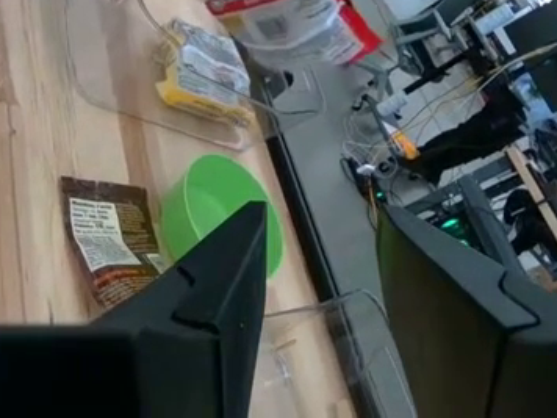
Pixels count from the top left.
For the fingertips to be even with the yellow packet near (202, 74), the arm must advance 13.4 inches.
Aligning the TCP with the yellow packet near (202, 74) requires a shift to the left.
